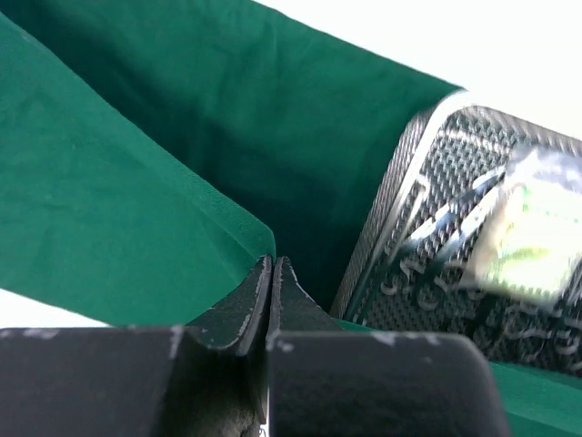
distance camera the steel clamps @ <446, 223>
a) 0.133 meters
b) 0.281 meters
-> b) 0.281 meters
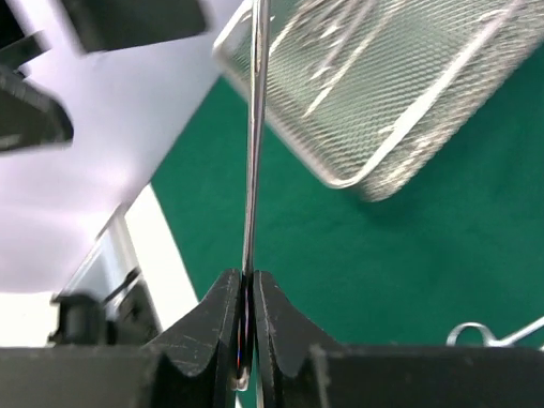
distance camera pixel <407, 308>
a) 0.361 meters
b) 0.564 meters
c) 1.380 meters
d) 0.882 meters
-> a) 0.361 meters
